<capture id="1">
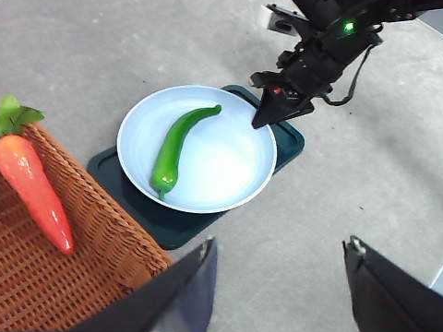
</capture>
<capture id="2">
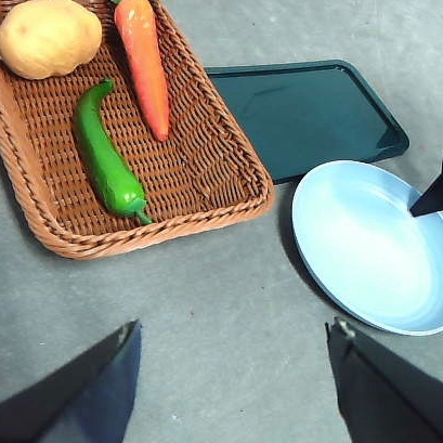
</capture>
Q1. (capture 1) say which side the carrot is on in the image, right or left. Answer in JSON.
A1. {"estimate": "left"}

